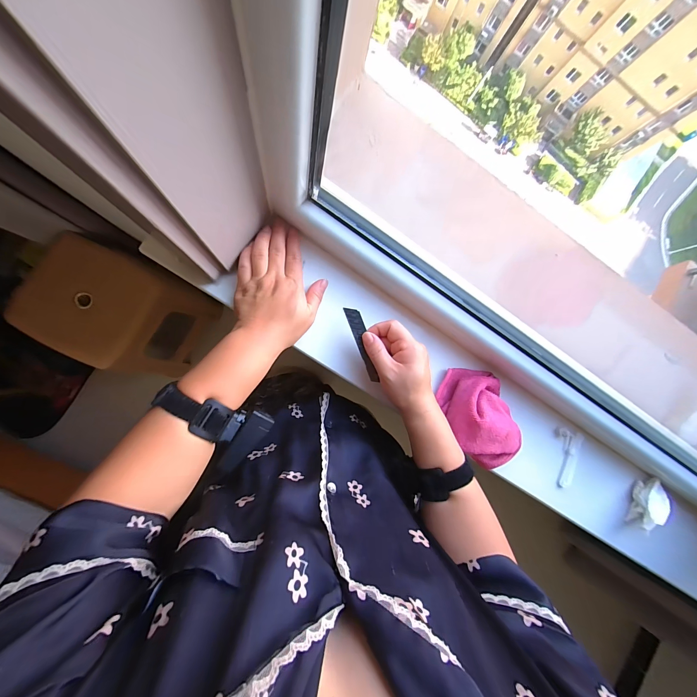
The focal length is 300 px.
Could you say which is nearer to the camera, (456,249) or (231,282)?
(231,282)

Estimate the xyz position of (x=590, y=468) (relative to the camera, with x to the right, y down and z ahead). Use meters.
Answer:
(0.367, 0.183, 0.458)

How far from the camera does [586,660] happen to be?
0.803 feet

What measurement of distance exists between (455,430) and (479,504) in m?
0.086

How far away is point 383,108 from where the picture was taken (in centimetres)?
45.0

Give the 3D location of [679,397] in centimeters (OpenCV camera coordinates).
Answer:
(52.9, 7.9, 48.2)

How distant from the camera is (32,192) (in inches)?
22.72

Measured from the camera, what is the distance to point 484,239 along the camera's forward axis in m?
0.421

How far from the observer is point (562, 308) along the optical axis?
433 millimetres

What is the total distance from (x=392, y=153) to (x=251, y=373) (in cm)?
35.8

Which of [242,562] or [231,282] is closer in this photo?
[242,562]

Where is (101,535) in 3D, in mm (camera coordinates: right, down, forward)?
(-179, 136, 219)

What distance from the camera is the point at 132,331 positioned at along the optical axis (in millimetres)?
807

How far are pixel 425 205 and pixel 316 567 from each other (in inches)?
16.82

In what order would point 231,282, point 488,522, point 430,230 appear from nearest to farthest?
point 488,522, point 231,282, point 430,230

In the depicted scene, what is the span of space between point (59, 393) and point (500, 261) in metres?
1.519

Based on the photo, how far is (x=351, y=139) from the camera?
0.416 meters

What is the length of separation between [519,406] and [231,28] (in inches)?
20.68

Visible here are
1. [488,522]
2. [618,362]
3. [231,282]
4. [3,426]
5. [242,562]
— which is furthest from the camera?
[3,426]

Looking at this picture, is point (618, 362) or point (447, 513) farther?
point (618, 362)

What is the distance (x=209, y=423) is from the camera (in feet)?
0.944

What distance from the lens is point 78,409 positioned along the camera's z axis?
3.862 feet

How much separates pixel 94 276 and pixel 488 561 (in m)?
1.005
